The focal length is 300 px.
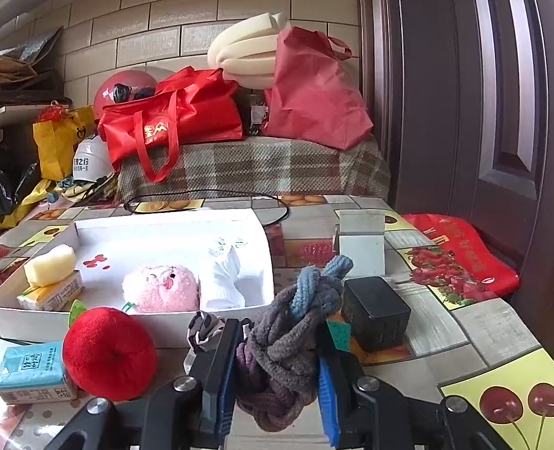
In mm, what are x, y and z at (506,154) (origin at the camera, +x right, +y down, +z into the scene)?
(499, -167, 495)

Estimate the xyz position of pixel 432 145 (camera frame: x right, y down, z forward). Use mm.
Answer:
(407, -217, 688)

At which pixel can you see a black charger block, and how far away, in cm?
(376, 312), 21.4 cm

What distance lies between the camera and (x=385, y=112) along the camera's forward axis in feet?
2.48

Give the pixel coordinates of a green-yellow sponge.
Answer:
(337, 334)

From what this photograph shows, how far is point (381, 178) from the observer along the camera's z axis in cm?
71.8

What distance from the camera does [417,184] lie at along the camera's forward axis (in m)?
0.72

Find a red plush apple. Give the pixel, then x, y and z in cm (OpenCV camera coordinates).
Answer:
[111, 353], at (-10.5, 7.9, 15.3)

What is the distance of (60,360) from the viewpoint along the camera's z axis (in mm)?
156

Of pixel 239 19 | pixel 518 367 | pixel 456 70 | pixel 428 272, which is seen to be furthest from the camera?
pixel 239 19

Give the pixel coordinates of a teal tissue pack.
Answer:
(32,373)

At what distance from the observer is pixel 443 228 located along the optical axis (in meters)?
0.65

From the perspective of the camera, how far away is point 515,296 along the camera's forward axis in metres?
0.45

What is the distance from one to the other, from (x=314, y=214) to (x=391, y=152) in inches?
14.30

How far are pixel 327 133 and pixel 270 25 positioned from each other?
341 millimetres

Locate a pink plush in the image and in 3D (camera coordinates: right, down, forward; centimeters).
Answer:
(162, 288), at (-9.9, 5.4, 23.8)

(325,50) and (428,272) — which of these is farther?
(325,50)

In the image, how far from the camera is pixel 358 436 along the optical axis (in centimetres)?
5.9

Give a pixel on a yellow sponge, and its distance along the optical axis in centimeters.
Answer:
(51,264), 23.9 centimeters

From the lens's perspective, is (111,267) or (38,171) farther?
(38,171)

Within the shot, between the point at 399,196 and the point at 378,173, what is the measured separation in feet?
0.29

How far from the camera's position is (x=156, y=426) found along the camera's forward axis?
0.05 metres

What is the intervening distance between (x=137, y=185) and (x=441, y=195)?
0.84 metres
